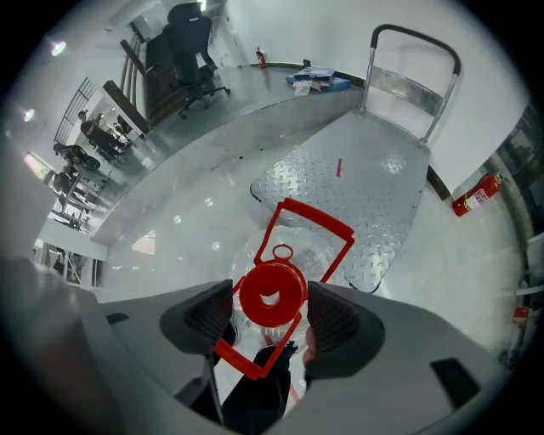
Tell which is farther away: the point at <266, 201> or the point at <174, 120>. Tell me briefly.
The point at <174, 120>, it's more distant.
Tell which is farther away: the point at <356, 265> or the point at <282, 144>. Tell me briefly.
The point at <282, 144>, it's more distant.
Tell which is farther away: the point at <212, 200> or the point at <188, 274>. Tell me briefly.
The point at <212, 200>, it's more distant.
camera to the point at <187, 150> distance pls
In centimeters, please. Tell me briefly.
The camera is 73.0 cm from the point at <187, 150>.
